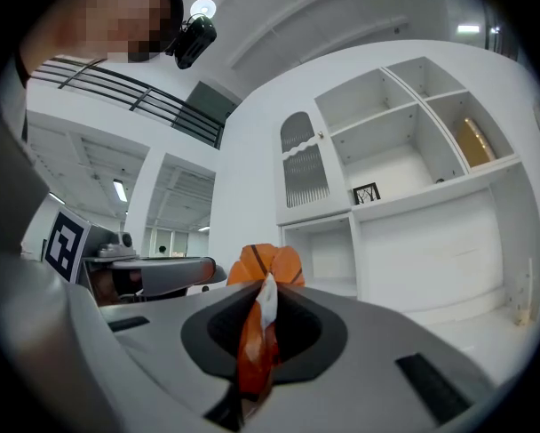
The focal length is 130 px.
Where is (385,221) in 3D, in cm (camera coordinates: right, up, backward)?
(49.8, -2.7, -47.4)

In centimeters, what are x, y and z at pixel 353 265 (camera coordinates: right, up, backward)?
(37.0, -21.9, -51.8)

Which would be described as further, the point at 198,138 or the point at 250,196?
the point at 198,138

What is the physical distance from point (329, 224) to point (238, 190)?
1.049 metres

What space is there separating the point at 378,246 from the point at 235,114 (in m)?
2.893

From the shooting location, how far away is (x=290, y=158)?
58.0 cm

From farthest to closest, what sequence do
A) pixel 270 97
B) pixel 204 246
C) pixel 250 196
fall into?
pixel 204 246, pixel 270 97, pixel 250 196

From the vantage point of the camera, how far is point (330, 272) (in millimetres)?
583

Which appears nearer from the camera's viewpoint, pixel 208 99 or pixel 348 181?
pixel 348 181

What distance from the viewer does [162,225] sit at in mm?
4443

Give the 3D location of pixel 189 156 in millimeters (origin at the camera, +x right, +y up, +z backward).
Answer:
(-1128, 825, -1614)

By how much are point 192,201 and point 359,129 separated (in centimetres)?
345.5

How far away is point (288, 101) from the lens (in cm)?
110.7

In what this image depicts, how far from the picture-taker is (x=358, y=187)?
1.900ft

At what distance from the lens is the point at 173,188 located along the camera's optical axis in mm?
2378

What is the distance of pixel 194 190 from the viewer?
8.538ft

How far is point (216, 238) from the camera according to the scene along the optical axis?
1.452 m

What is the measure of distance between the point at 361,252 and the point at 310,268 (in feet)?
1.018

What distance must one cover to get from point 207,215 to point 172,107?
312.2 centimetres

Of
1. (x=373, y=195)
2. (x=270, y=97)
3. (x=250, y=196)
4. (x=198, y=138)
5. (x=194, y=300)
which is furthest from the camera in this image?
(x=198, y=138)

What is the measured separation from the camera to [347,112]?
601mm

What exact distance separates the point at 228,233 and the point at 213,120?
7.967ft

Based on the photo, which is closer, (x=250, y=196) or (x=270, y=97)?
(x=250, y=196)
